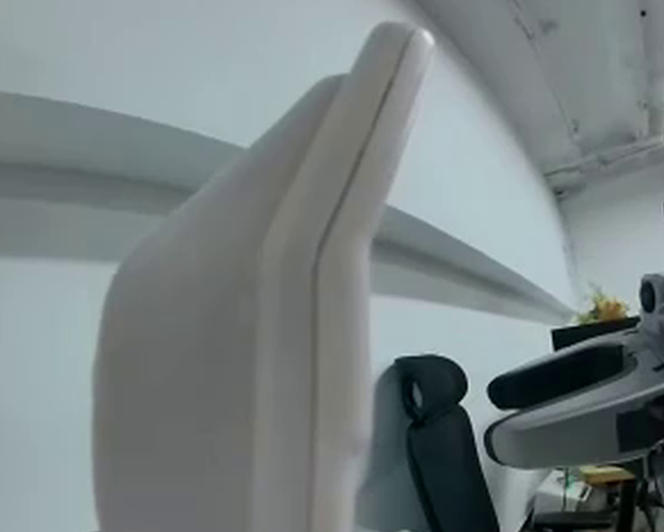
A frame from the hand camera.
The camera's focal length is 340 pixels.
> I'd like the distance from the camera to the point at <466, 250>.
Depth: 118.9 cm.
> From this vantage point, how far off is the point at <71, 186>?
The camera is 43.8 cm from the point at <71, 186>.
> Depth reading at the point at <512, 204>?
That's 183.4 cm.
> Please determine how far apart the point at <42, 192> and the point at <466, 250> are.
Around 117.0 cm.
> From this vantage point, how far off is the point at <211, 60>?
Around 51.4 cm.
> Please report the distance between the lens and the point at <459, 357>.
Roughly 126.7 cm from the viewpoint.
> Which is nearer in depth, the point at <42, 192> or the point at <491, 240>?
The point at <42, 192>, by the look of it.
